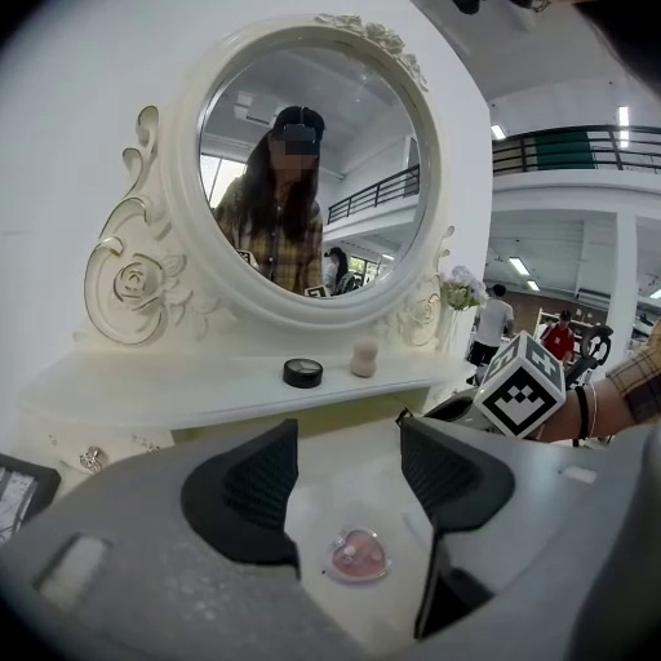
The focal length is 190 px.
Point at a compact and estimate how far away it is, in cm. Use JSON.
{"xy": [301, 372], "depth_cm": 22.0}
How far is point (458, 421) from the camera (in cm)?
20.4
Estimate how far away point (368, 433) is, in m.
0.29
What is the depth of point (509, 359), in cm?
15.6
